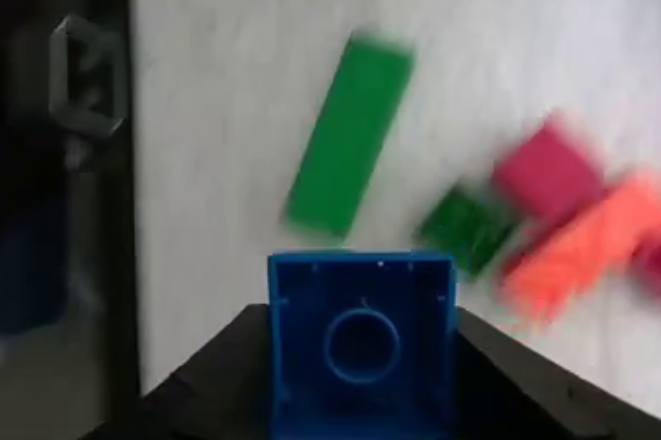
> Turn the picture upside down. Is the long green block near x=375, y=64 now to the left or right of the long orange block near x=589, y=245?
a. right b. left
a
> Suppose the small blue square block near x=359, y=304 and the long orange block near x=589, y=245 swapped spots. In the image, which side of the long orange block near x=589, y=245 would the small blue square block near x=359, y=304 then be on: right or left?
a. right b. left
a
